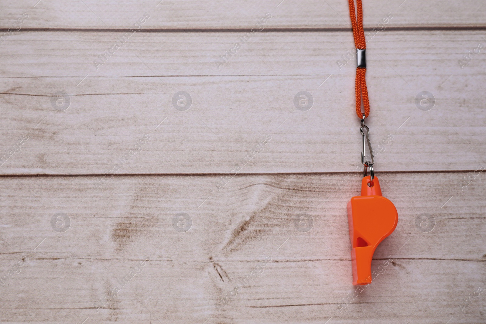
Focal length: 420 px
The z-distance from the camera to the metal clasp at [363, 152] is 23 cm.
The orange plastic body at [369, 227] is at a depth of 22 cm.
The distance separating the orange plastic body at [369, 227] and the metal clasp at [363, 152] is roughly 4 cm.
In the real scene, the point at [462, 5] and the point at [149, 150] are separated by 20 cm, point to point.
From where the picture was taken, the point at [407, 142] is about 24 cm away.
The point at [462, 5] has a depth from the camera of 24 cm.
